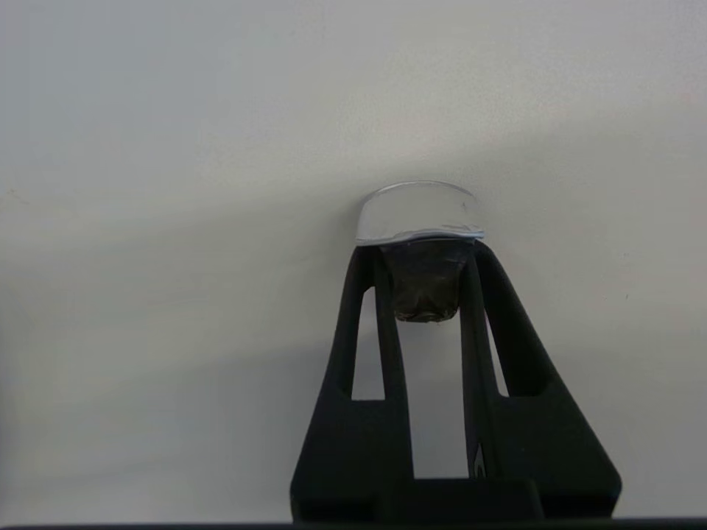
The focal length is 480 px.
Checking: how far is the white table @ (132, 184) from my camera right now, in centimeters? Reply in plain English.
The white table @ (132, 184) sits 13 cm from the camera.
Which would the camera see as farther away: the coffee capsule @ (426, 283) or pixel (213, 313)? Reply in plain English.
Between the coffee capsule @ (426, 283) and pixel (213, 313), the object deeper in the scene is pixel (213, 313).
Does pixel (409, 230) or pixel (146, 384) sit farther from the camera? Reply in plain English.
Of pixel (409, 230) and pixel (146, 384), the more remote from the camera is pixel (146, 384).
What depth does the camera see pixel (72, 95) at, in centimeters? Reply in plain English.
The z-distance from the camera to pixel (72, 95) is 13 cm.
